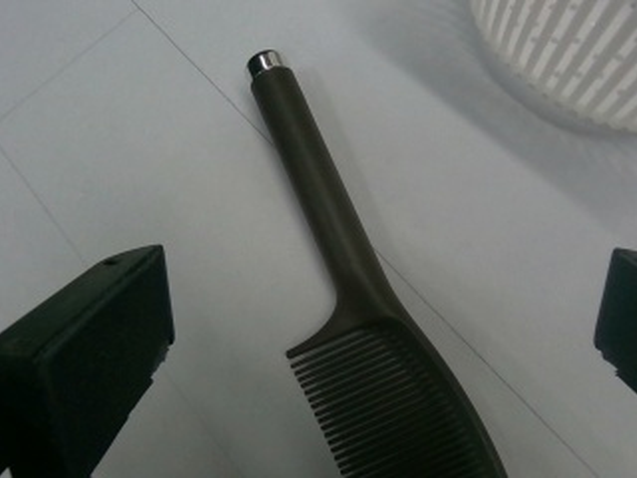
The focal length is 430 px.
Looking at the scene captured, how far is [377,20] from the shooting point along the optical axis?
194 mm

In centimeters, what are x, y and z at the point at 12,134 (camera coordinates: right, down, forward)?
(-14.2, -4.9, 20.8)

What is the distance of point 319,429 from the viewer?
0.515ft

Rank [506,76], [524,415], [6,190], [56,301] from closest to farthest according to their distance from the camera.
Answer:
[56,301] < [524,415] < [506,76] < [6,190]

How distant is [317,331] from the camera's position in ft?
0.522

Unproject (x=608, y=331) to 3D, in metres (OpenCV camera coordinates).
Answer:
(0.060, 0.019, 0.087)

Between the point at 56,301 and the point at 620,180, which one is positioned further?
the point at 620,180

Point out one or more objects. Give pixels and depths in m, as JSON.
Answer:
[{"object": "white basket", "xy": [618, 60], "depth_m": 0.141}, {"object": "dark comb", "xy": [359, 289], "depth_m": 0.155}]

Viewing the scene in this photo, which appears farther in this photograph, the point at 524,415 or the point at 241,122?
the point at 241,122

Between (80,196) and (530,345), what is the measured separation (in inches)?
7.65

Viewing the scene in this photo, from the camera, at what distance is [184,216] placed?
185 millimetres

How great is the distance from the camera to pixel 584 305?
152 mm

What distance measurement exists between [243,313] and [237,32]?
130 mm

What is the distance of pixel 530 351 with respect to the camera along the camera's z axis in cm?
15.2

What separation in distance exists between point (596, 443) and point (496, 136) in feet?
0.386

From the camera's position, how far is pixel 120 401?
75 mm

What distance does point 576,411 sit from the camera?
0.145m

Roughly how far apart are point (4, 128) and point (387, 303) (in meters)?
0.195
